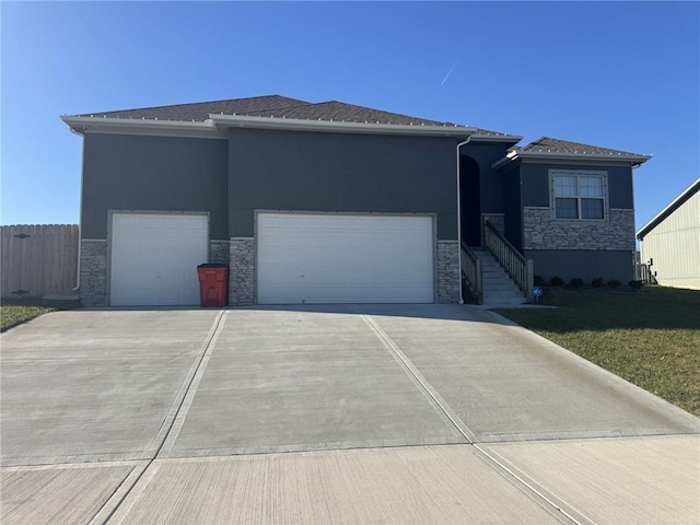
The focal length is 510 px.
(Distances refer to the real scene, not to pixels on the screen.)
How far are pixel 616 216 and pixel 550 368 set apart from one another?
11.6 metres

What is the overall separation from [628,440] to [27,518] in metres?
5.60

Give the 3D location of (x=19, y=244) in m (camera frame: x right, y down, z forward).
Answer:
(-8.72, -0.48, 13.47)

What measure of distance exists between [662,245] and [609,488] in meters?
26.3

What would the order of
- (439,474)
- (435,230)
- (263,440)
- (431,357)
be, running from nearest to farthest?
1. (439,474)
2. (263,440)
3. (431,357)
4. (435,230)

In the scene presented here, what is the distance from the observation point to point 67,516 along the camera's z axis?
3699 millimetres

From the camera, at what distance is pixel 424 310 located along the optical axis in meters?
12.3

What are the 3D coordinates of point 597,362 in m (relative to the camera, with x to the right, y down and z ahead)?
(3.96, 1.60, 8.18)

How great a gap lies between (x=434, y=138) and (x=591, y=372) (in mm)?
8122

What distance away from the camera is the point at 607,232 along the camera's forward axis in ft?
57.0

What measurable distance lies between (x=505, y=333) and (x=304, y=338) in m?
3.95

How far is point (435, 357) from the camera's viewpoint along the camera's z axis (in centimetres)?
844

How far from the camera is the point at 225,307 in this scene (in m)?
12.5

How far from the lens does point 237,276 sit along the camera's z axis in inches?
508

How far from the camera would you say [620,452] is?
16.7ft

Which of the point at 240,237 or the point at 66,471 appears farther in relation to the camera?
the point at 240,237

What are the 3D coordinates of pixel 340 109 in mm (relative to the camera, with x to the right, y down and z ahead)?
(-277, -4547, 15234)

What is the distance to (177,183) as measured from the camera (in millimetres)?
13562

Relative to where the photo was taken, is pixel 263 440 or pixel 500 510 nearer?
pixel 500 510

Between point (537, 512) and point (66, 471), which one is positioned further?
point (66, 471)

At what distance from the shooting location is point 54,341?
8.90m

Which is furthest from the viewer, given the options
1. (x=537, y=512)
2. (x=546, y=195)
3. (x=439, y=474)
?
(x=546, y=195)

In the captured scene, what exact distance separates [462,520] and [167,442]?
123 inches
